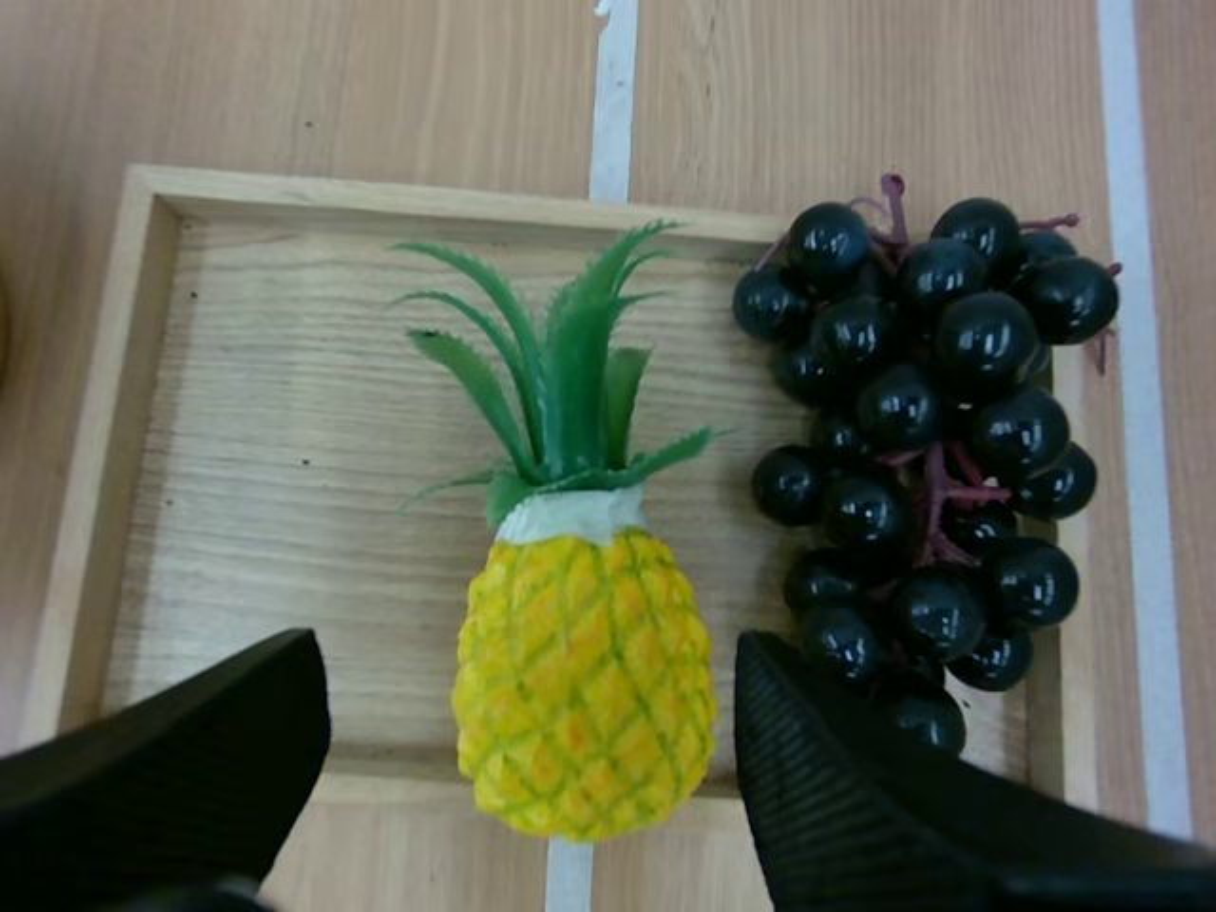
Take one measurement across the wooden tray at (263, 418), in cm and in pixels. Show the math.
Physical size ≈ 15.6 cm
Edge pixels: (397, 799), (449, 190)
Apparent size = √((449 - 397)² + (799 - 190)²) = 611 px
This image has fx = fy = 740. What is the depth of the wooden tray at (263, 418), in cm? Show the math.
Depth = focal length × physical size / apparent size = 740 × 15.6 / 611 = 18.9 cm
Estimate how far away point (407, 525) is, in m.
0.200
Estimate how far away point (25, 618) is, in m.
0.202
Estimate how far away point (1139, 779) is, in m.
0.204
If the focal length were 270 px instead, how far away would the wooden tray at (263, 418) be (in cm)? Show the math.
Depth = focal length × physical size / apparent size = 270 × 15.6 / 611 = 6.9 cm
